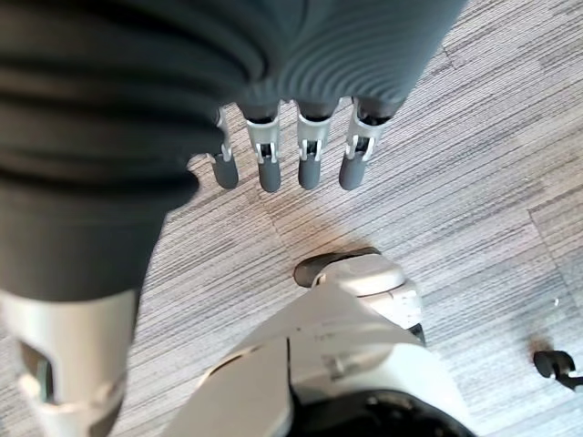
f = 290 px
In the depth comparison of the point at (234, 384) and the point at (573, 115), the closer one is the point at (234, 384).
The z-distance from the camera to the point at (452, 141) is 589 millimeters.
The depth of the point at (147, 156) is 63 millimeters.
Looking through the camera, the point at (231, 334) is about 656 millimeters away.
Along the optical axis, the point at (269, 347) is offset behind the point at (364, 412) by 40 millimeters.
The real-world distance between the point at (269, 347) and the point at (452, 141) is approximately 617 millimeters.
